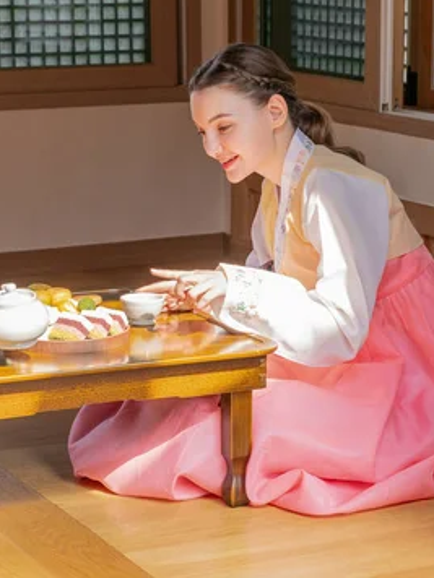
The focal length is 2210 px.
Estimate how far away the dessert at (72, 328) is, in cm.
451.8
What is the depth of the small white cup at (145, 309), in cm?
476.3
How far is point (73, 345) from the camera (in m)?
4.483
